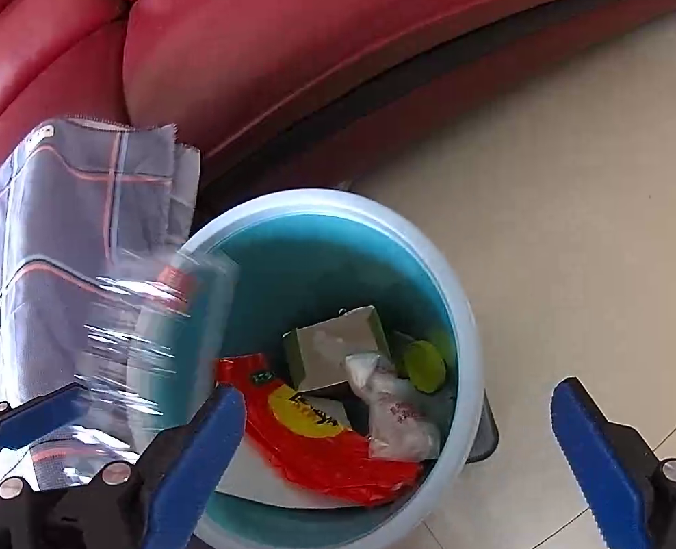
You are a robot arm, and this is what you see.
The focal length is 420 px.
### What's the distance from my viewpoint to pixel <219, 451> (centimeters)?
I'd say 10.0 cm.

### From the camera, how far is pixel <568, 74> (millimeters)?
The camera is 752 mm from pixel <568, 74>.

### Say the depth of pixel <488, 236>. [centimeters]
Approximately 67.6 cm.

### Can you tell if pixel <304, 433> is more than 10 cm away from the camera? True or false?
True.

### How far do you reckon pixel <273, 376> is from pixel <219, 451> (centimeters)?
I'd say 29.4 cm.

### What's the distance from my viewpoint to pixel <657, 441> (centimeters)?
46.4 cm or so.

